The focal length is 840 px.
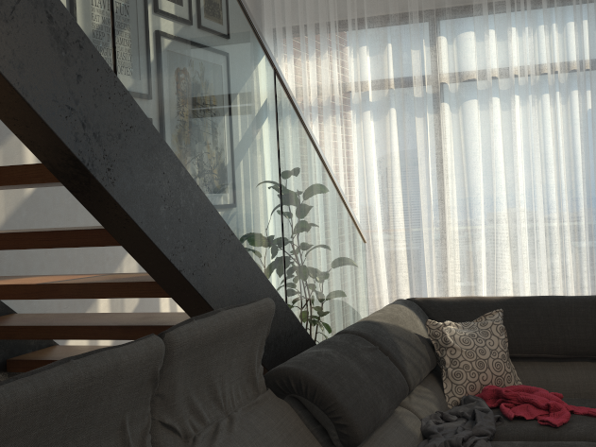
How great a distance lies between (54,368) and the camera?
159 cm

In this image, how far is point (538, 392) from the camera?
3229mm

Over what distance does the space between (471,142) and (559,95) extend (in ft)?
2.08

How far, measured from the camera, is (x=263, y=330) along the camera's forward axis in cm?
246

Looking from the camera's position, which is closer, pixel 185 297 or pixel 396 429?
pixel 185 297

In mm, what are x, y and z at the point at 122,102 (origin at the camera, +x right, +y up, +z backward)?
(-429, 296, -2062)

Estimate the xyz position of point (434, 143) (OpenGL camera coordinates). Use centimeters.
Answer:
(89, 52, -539)

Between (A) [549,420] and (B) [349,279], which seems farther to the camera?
(B) [349,279]

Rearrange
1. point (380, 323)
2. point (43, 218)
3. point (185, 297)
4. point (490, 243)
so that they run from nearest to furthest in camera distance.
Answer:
point (185, 297), point (380, 323), point (43, 218), point (490, 243)

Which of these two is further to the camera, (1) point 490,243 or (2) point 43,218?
(1) point 490,243

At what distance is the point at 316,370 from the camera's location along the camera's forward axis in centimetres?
259

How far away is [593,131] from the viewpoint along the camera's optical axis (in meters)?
5.02

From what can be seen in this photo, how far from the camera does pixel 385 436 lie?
2.75 m

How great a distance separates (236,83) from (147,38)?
0.55 metres

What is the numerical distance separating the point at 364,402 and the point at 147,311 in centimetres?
204

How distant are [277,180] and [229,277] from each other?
0.60m

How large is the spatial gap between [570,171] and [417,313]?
6.20 ft

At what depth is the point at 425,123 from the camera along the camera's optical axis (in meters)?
5.38

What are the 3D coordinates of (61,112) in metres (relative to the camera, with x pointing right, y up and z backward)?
(-0.51, 0.24, -1.84)

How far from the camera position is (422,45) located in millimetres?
5501

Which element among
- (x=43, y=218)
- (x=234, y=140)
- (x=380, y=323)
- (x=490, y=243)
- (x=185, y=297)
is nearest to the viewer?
(x=185, y=297)

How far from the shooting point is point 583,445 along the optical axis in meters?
2.73

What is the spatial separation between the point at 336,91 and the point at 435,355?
8.29ft
